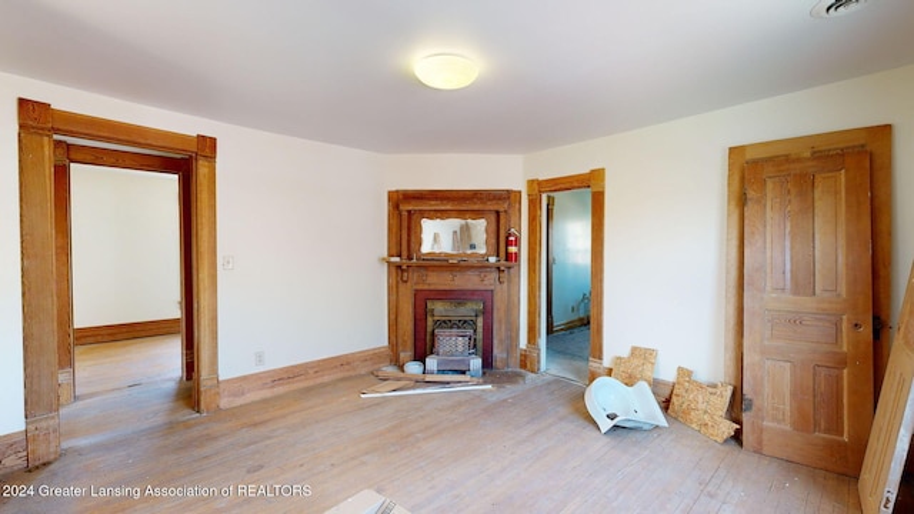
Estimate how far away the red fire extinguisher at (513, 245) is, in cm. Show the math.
Endpoints: (513, 228), (512, 262)
Actual span ≈ 37.4 cm
Span in the image = √((513 − 512)² + (262 − 228)²) = 34 px
Focal length ≈ 390 px
Depth = focal length × actual span ÷ span in the image = 390 × 37.4 ÷ 34 = 429.0 cm
